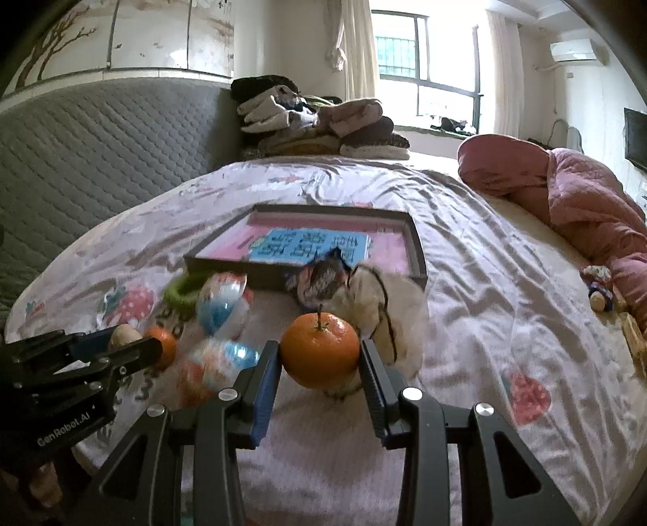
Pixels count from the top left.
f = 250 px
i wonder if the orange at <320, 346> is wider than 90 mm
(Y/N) N
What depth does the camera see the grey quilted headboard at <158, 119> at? roughly 698 mm
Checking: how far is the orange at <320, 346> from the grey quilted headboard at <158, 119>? roughly 1148 mm
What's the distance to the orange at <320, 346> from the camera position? roughly 106 mm
